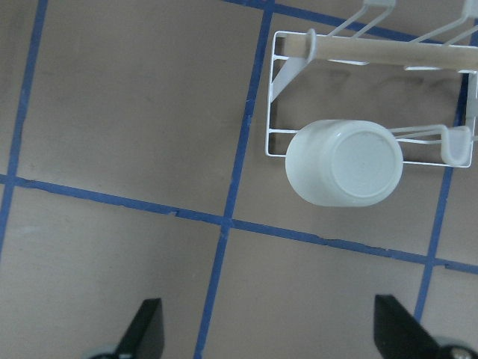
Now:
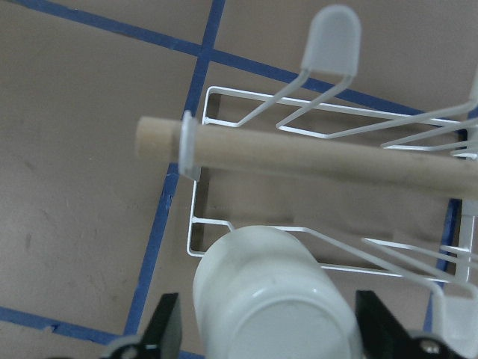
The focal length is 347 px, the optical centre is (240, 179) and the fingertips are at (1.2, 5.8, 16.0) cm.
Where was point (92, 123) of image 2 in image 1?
[190, 65]
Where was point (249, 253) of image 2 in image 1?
[331, 124]
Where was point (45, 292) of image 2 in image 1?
[168, 188]
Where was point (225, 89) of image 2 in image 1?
[288, 32]
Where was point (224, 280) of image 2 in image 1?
[320, 137]
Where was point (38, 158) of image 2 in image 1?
[155, 94]
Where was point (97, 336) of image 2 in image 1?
[206, 217]
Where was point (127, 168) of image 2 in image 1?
[218, 97]
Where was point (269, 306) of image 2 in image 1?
[352, 136]
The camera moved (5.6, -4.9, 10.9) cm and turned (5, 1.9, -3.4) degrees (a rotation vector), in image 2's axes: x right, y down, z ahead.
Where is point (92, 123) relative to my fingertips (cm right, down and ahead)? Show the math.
Same point in image 1: (190, 65)
Lens distortion: small
Without the rotation = (190, 65) rotated by (-5, -1.9, 3.4) degrees = (185, 94)
Shift in x = 185 - 92 = 93 px
Pixels from centre = 185 - 240 = -55 px
Depth = (focal length * move right - pixels from centre * move ahead) / shift = (347 * 5.6 - (-55) * 10.9) / 93 = (1943.2 - (-599.5)) / 93 = 2542.7 / 93 = 27.3 cm
Right of the camera = (x - centre x) * depth / focal length = (92 - 240) * 27.3 / 347 = -11.6 cm
Down from the camera = (y - centre y) * depth / focal length = (123 - 179) * 27.3 / 347 = -4.4 cm
From the fingertips = (right, down, depth) - fingertips = (-11.6, -4.4, 27.3) - (1.2, 5.8, 16.0) = (-12.8, -10.2, 11.3) cm
Is that point where the fingertips would close? no
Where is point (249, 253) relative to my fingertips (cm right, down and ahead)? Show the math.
Same point in image 1: (331, 124)
Lens distortion: small
Without the rotation = (331, 124) rotated by (-5, -1.9, 3.4) degrees = (320, 160)
Shift in y = 160 - 253 = -93 px
Pixels from centre = 160 - 179 = -19 px
Depth = (focal length * move down - pixels from centre * move ahead) / shift = (347 * (-4.9) - (-19) * 10.9) / (-93) = (-1700.3 - (-207.1)) / (-93) = -1493.2 / (-93) = 16.1 cm
Right of the camera = (x - centre x) * depth / focal length = (249 - 240) * 16.1 / 347 = 0.4 cm
Down from the camera = (y - centre y) * depth / focal length = (253 - 179) * 16.1 / 347 = 3.4 cm
From the fingertips = (right, down, depth) - fingertips = (0.4, 3.4, 16.1) - (1.2, 5.8, 16.0) = (-0.8, -2.4, 0.1) cm
Is that point where the fingertips would close? no
